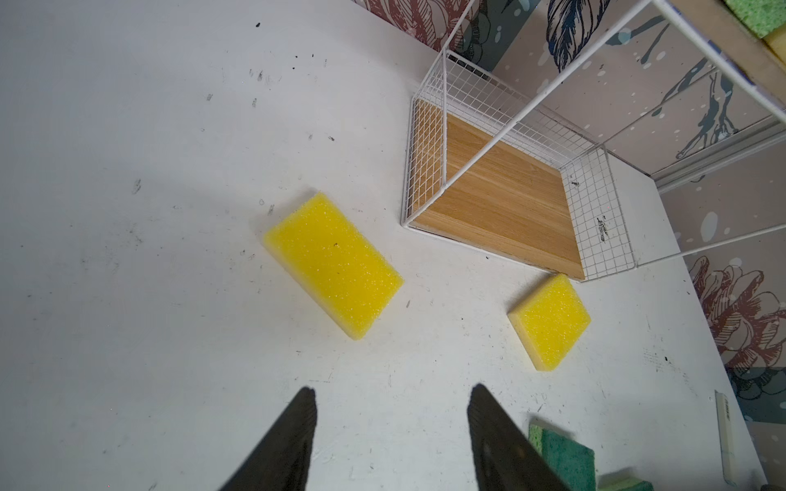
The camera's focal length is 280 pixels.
At its longest, the bright yellow foam sponge near (315, 242) measures roughly 114 mm.
